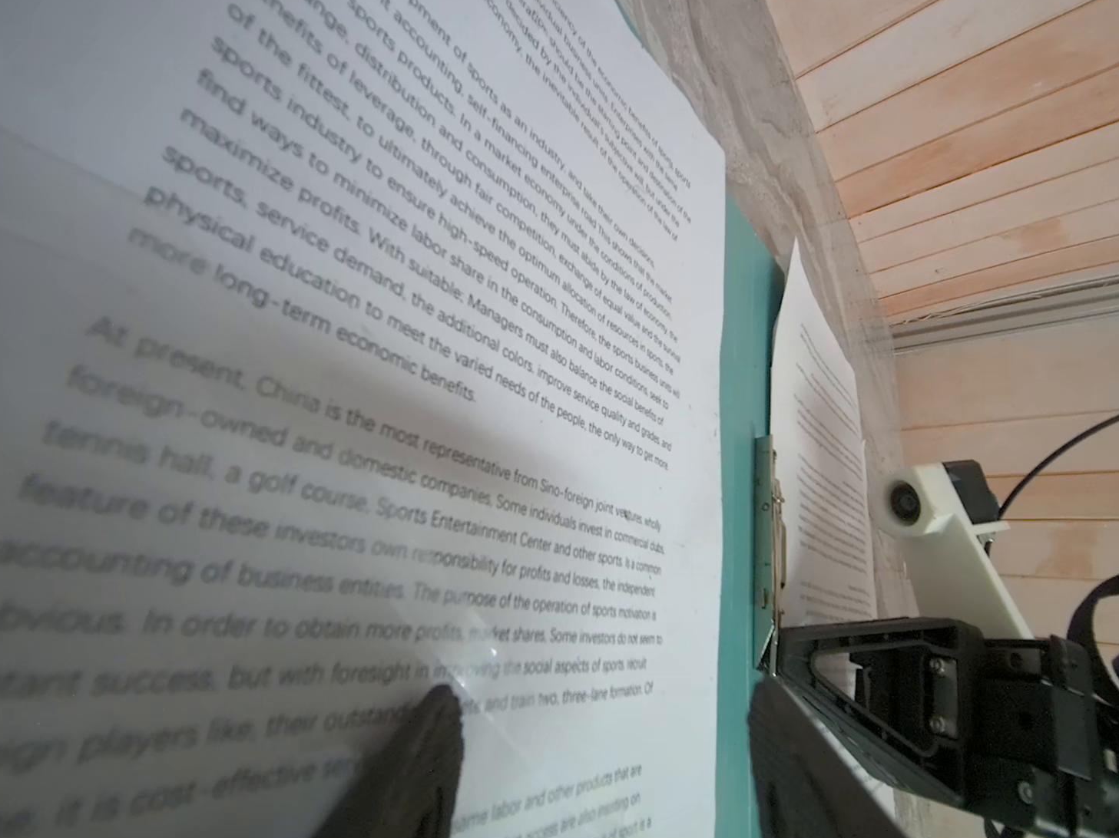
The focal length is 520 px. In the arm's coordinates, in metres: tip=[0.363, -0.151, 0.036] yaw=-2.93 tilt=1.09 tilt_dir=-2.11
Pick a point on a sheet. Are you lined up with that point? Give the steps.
Sheet: pixel (302, 204)
Where the gripper would land if lowered vertically: (502, 690)
Gap right in the picture ~ -0.051 m
Gap up in the picture ~ 0.080 m
Picture right, in the arm's axes = (cos(yaw), sin(yaw)) = (cos(-2.93), sin(-2.93)) = (-0.978, -0.210)
Picture up, in the arm's axes = (-sin(yaw), cos(yaw)) = (0.210, -0.978)
Move = gap right * picture right + gap up * picture up = -0.051 * (-0.978, -0.210) + 0.080 * (0.210, -0.978) = (0.067, -0.068) m
New position = tip + move = (0.363, -0.151) + (0.067, -0.068) = (0.430, -0.219) m
Length of the move = sqrt(0.067**2 + (-0.068)**2) = 0.095 m
Lined up (within 0.02 m)? 0.095 >= 0.02, so no
